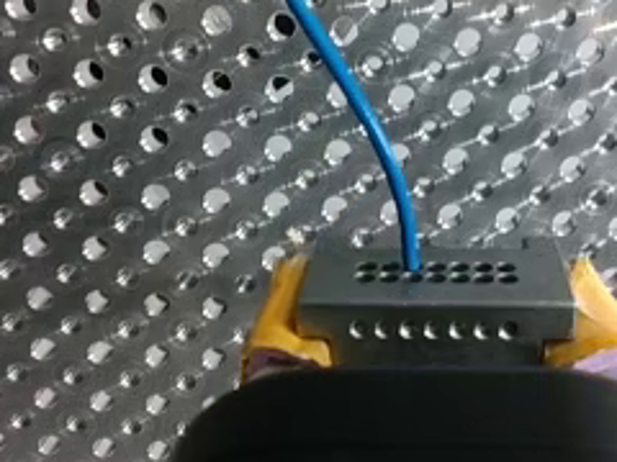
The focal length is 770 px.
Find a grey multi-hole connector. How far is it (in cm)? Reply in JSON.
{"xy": [471, 311], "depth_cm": 11.5}
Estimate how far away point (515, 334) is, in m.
0.117
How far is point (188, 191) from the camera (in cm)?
26.2
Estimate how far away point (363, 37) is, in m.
0.249
